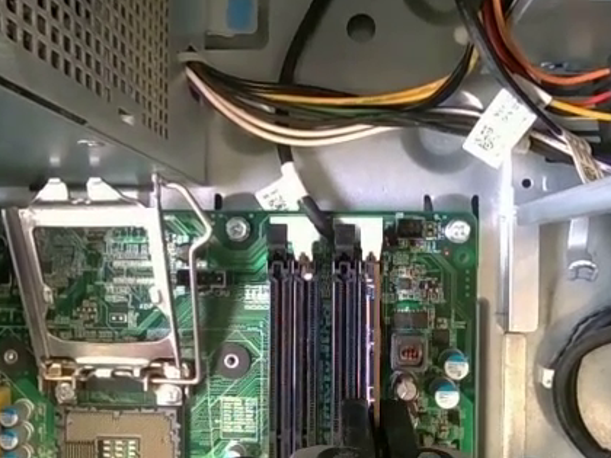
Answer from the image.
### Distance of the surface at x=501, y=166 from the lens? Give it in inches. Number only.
7.6

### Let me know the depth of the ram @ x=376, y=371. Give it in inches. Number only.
7.1

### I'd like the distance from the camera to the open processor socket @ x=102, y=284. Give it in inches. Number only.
7.6

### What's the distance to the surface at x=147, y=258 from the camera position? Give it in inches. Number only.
7.6

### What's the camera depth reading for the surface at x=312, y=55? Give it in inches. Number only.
7.9

